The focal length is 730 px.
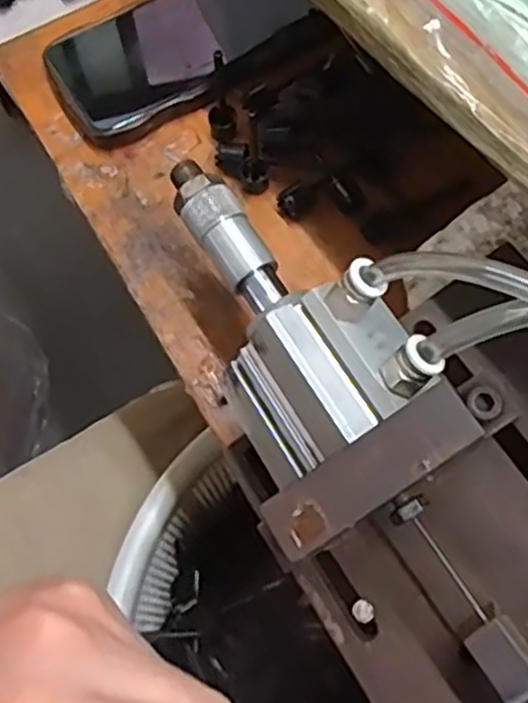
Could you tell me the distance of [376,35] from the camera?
0.812 feet

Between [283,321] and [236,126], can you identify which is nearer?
[283,321]

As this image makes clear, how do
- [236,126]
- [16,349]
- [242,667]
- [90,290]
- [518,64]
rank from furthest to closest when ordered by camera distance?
[90,290] > [16,349] > [242,667] > [236,126] > [518,64]

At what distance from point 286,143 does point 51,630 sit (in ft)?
0.86

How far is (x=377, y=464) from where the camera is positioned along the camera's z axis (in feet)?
0.76

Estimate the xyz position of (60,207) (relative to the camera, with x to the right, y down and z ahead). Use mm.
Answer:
(-347, -246, 1209)

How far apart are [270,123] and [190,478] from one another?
25.2 cm

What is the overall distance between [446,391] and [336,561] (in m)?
0.10

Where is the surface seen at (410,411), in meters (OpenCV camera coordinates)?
(0.044, 0.017, 0.230)

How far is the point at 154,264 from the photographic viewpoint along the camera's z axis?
365 millimetres

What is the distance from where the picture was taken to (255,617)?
0.49 meters

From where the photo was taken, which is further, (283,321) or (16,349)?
(16,349)

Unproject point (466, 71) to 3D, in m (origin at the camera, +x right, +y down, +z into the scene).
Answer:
(0.066, -0.092, 0.231)

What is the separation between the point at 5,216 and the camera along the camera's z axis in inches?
46.68

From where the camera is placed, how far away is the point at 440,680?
285mm

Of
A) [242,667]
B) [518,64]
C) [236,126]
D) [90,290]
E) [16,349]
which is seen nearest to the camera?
[518,64]

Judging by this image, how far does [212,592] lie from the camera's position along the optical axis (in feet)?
1.71

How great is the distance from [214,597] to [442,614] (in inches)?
10.27

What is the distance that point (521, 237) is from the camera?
0.31 m

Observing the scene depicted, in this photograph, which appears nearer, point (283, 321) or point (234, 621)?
point (283, 321)

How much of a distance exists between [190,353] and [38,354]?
0.64m

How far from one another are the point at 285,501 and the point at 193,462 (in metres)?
0.28

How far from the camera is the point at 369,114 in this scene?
37.1 centimetres
